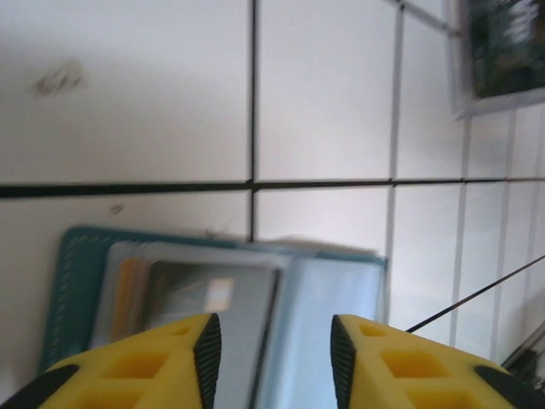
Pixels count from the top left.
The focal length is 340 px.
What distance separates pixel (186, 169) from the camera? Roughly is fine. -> 0.12 meters, roughly.
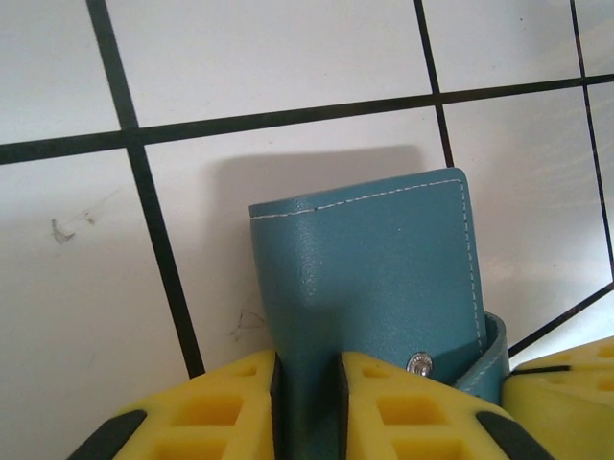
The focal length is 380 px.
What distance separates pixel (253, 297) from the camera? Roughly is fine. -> 0.10 meters, roughly.
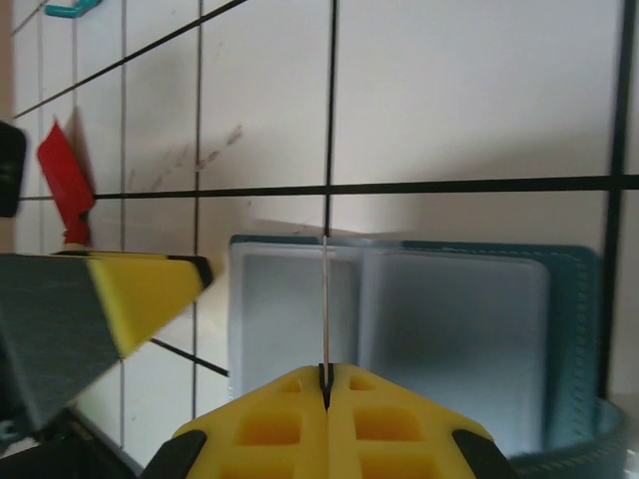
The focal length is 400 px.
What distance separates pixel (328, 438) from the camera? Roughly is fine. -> 0.06 meters, roughly.
